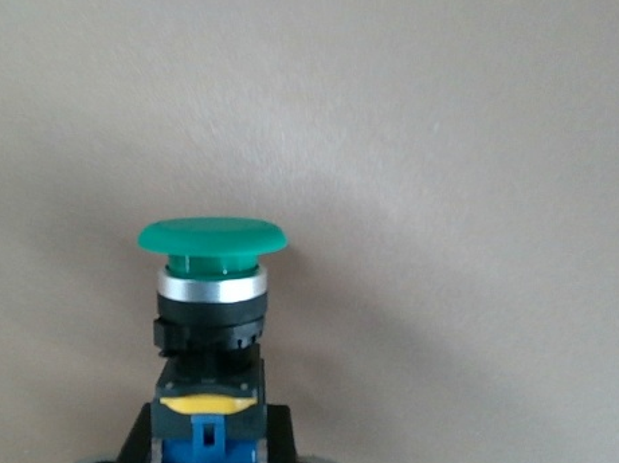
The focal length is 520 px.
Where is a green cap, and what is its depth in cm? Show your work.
Position in the image: (214, 238)
Edge pixels: (144, 248), (281, 248)
Apparent span = 281 - 144 = 137 px
Real span ≈ 3.4 cm
Distance = focal length × real span / apparent span = 520 × 3.4 / 137 = 12.9 cm
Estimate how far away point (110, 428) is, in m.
0.203
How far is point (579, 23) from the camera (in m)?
0.182
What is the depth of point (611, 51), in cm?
18.3
